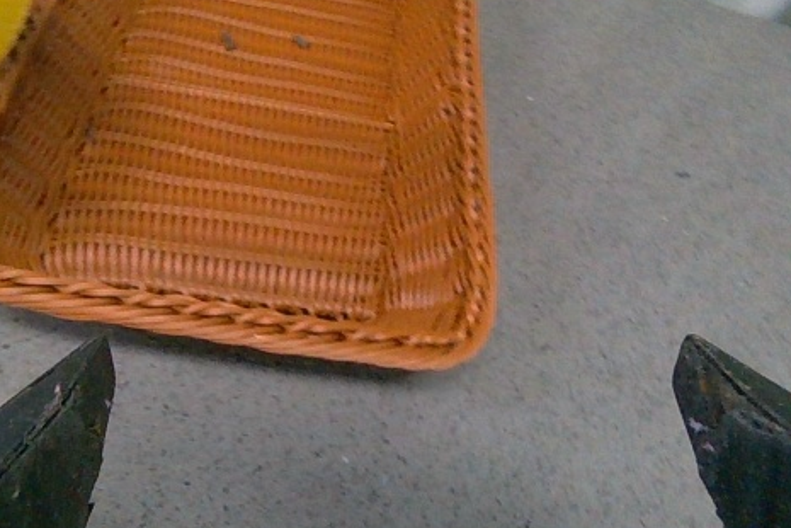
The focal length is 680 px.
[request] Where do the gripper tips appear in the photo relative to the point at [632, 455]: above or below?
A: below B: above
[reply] B
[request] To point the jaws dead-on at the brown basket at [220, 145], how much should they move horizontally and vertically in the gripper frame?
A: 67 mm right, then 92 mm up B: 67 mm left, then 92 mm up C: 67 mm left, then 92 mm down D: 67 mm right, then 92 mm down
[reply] C
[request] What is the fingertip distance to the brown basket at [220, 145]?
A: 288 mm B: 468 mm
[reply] A
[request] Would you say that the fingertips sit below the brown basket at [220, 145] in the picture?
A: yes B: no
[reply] A
